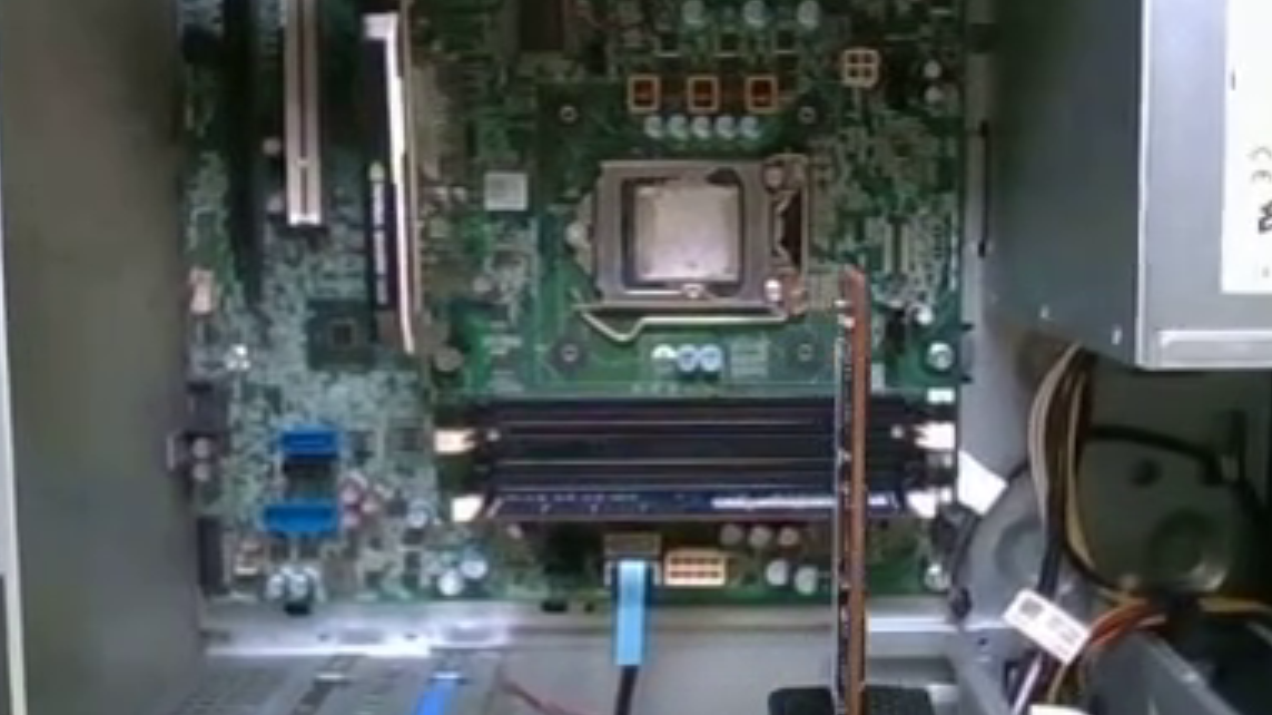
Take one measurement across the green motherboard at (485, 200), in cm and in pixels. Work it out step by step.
Real size: about 24.2 cm
Opposite edges: (185, 200), (959, 200)
Apparent size = 959 - 185 = 774 px
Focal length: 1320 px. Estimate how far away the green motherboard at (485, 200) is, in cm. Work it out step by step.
Distance = focal length * real size / apparent size = 1320 * 24.2 / 774 = 41.3 cm
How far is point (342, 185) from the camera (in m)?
0.409
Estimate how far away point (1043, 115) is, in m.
0.358
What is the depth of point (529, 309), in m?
0.417
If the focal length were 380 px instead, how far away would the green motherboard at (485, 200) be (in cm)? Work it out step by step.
Distance = focal length * real size / apparent size = 380 * 24.2 / 774 = 11.9 cm
